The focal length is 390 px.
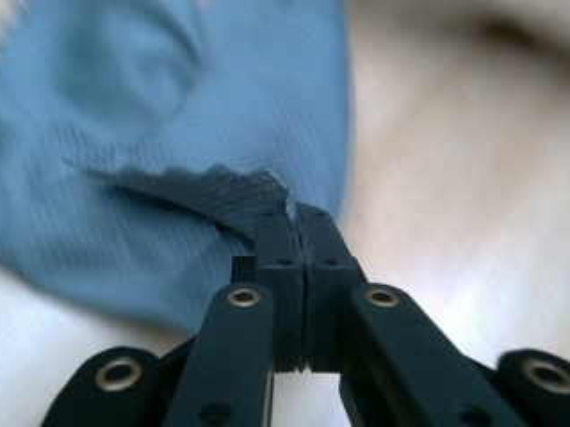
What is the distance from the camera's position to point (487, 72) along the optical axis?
0.226 m

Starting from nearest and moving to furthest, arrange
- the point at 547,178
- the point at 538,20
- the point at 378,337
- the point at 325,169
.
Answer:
the point at 378,337
the point at 325,169
the point at 547,178
the point at 538,20

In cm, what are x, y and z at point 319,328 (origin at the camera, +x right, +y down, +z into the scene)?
(0.7, 2.4, 8.0)

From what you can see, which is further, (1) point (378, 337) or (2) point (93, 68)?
(2) point (93, 68)

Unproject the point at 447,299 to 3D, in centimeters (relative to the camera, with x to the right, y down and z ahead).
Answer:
(6.3, 3.4, 15.7)

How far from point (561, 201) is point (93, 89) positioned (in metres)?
0.219

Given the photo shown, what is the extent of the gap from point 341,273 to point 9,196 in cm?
11.1

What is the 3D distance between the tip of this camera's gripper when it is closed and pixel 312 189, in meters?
0.031

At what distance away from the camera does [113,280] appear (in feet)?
0.371

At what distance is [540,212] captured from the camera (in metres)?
0.187

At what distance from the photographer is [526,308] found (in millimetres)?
162

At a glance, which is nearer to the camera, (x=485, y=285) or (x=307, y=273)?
(x=307, y=273)

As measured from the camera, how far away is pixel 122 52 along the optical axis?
0.539 feet

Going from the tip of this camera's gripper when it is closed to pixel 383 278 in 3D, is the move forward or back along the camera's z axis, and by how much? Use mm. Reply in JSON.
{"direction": "forward", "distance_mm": 41}

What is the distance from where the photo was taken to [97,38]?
6.49 inches

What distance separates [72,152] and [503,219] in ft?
0.600

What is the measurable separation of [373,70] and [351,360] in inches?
6.80

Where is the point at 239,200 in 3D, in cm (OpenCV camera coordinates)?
(-1.4, -0.4, 11.6)

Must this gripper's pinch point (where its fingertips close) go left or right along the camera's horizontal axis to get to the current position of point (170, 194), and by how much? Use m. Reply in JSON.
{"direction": "left", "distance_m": 0.037}

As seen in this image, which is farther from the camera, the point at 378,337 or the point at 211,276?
the point at 211,276

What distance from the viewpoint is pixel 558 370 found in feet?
0.194

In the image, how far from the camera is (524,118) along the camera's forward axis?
0.214 metres

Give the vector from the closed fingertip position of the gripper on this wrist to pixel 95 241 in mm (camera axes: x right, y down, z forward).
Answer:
(-59, 1, 2)

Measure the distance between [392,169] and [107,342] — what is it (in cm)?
13.6

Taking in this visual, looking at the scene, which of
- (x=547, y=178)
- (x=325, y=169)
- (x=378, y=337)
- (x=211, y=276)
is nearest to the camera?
(x=378, y=337)

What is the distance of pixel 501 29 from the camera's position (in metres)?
0.248

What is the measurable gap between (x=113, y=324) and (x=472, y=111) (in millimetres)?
198
